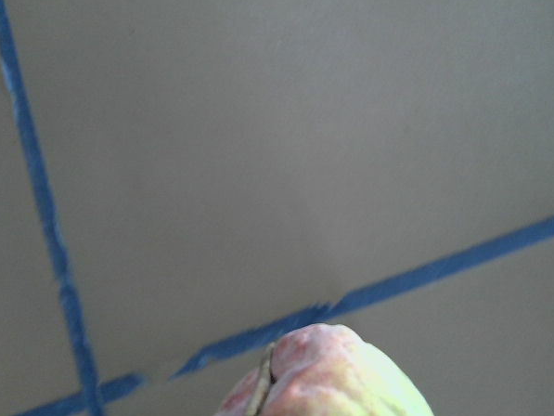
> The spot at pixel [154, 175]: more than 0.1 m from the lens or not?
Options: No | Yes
Yes
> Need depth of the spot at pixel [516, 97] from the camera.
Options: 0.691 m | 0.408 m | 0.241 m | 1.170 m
0.241 m
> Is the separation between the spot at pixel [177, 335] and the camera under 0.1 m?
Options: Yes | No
No
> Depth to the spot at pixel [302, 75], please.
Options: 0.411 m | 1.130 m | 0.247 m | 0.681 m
0.247 m
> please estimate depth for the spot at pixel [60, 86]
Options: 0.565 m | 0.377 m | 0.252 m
0.252 m
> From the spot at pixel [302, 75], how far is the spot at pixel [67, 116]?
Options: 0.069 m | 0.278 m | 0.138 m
0.138 m
